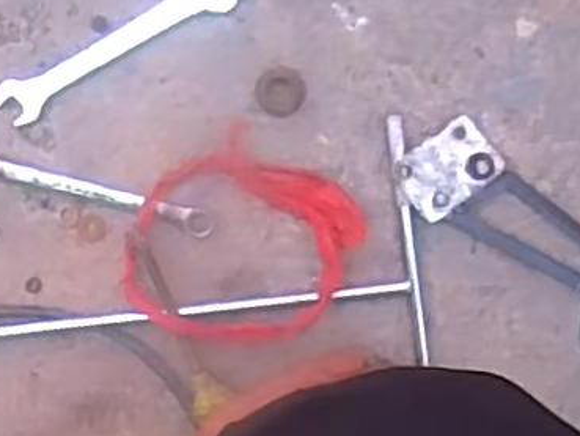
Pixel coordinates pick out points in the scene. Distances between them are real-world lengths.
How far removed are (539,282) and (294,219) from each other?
135 millimetres

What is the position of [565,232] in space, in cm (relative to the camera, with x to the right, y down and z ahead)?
(14.5, 0.8, 52.8)

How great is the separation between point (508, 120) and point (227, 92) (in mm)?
149

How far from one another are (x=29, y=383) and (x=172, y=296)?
9.9cm

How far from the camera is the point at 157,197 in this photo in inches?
20.71

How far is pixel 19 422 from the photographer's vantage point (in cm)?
55.5

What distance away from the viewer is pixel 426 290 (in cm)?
52.9

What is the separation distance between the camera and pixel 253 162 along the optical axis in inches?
20.23

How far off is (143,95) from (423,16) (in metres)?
0.154

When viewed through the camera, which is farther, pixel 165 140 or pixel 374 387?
pixel 165 140

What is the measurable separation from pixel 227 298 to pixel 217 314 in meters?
0.014

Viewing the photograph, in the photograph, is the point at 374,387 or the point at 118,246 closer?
the point at 374,387

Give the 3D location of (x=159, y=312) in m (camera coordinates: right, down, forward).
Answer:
(-0.070, 0.051, 0.528)

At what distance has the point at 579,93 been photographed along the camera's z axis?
52.0 centimetres

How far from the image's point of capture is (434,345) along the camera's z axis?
1.752 feet

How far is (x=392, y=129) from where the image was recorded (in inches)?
20.41

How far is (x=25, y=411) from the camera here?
0.555m

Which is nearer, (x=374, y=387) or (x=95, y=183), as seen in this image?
(x=374, y=387)

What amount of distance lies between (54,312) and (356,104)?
20.0 centimetres

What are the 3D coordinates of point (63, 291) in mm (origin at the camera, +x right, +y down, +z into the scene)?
(-126, 41, 544)

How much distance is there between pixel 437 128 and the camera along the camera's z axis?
0.523 m
